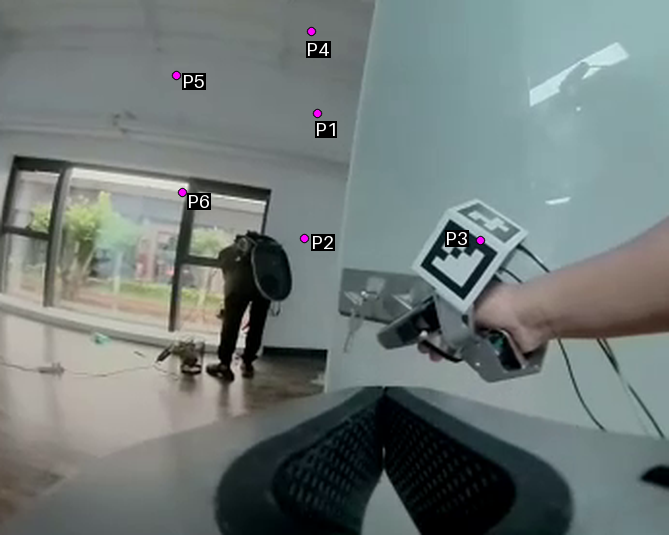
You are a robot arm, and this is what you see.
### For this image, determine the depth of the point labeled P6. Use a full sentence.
The distance from the camera to the point labeled P6 is 3.23 m.

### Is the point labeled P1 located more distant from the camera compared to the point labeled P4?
Yes.

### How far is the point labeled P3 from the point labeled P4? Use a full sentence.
From the point labeled P3 to the point labeled P4 it is 3.19 m.

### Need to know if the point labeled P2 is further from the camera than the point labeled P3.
Yes.

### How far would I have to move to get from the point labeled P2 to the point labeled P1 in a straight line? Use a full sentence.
The distance separating the point labeled P2 and the point labeled P1 is roughly 1.40 m.

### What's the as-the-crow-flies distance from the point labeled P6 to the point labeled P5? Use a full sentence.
The direct distance between the point labeled P6 and the point labeled P5 works out to 1.32 m.

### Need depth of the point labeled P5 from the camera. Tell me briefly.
The point labeled P5 sits 2.70 m from the camera.

